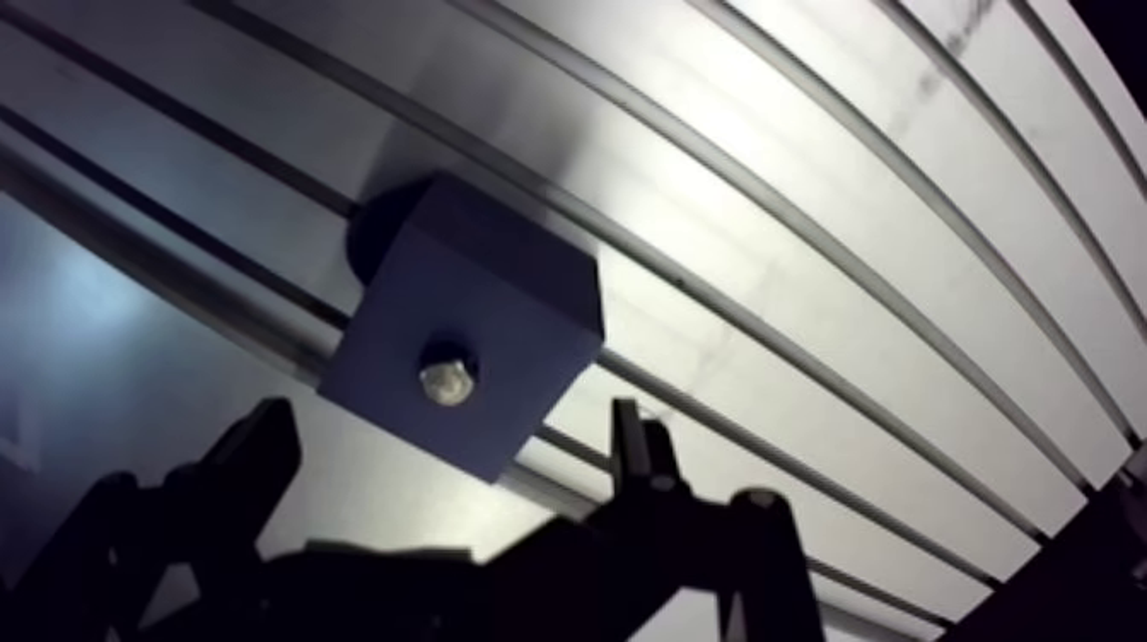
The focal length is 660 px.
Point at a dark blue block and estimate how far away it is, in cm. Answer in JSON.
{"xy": [483, 285], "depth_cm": 20.1}
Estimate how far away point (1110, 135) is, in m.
0.238
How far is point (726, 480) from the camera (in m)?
0.327
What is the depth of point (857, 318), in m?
0.284
